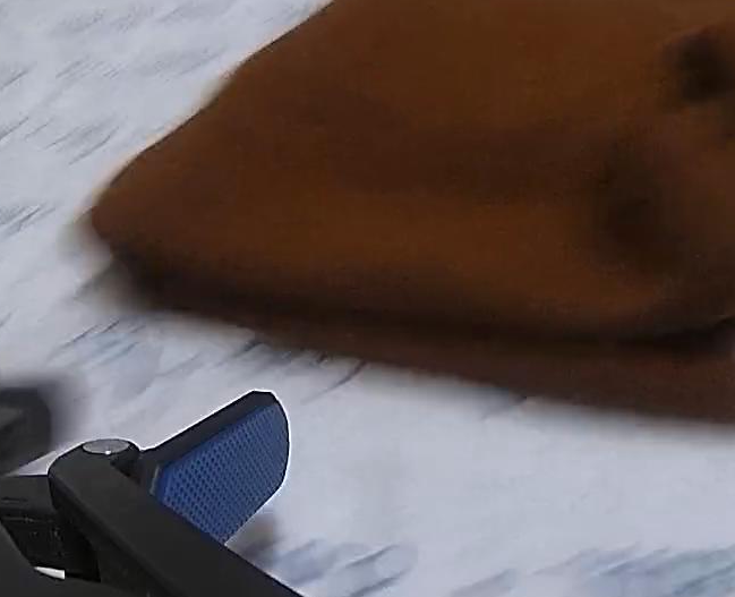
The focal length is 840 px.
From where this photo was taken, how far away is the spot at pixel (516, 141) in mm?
roughly 222 mm
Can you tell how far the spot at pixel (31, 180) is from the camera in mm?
roughly 325 mm
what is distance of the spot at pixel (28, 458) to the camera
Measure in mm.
roughly 174 mm
